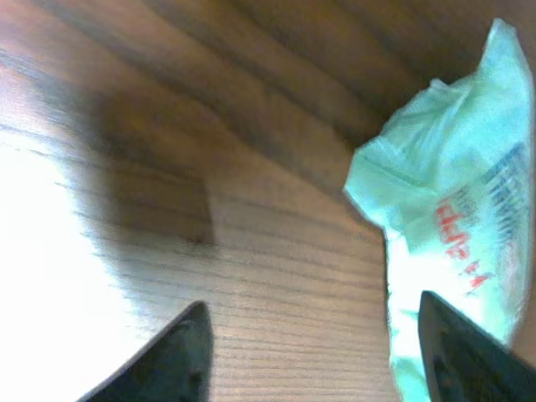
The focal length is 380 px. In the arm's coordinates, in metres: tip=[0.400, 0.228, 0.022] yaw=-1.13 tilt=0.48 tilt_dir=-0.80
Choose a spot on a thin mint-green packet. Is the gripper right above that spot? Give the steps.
Thin mint-green packet: at (441, 178)
Spot straight below the gripper: (259, 271)
Gap right in the picture: about 0.049 m
Gap up in the picture: about 0.031 m
Picture right, in the arm's axes = (cos(yaw), sin(yaw)) = (cos(-1.13), sin(-1.13)) = (0.427, -0.904)
Picture up, in the arm's axes = (-sin(yaw), cos(yaw)) = (0.904, 0.427)
Move = gap right * picture right + gap up * picture up = 0.049 * (0.427, -0.904) + 0.031 * (0.904, 0.427) = (0.049, -0.031) m
Target = tip + move = (0.400, 0.228) + (0.049, -0.031) = (0.449, 0.197) m
Length of the move = sqrt(0.049^2 + (-0.031)^2) = 0.058 m
Lined up (within 0.02 m)? 0.058 >= 0.02, so no
